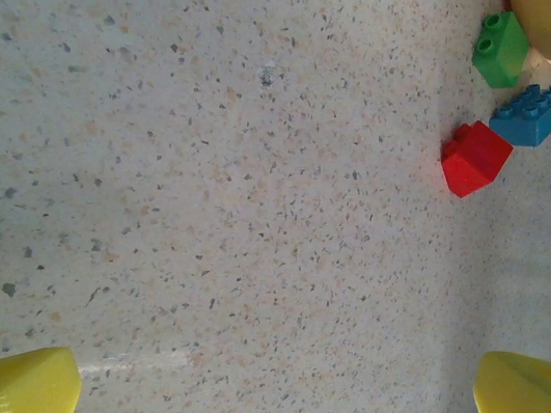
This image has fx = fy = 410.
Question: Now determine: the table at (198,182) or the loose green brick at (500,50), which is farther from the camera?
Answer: the loose green brick

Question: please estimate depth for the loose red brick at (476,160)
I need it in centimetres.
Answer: roughly 24.8 centimetres

